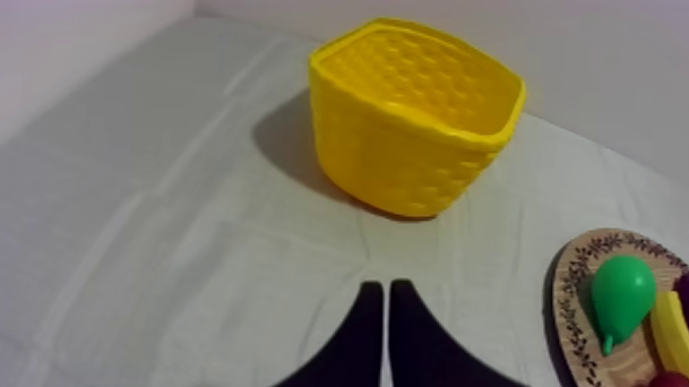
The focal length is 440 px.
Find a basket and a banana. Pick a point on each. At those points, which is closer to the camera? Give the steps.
Basket: pixel (418, 101), depth ≈ 55.7 cm
Banana: pixel (679, 353), depth ≈ 34.4 cm
Depths: 34.4 < 55.7
Closer: banana
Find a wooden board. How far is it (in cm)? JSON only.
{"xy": [613, 377], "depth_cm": 34.0}
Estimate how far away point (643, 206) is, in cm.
59.4
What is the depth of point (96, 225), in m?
0.32
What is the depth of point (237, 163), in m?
0.42
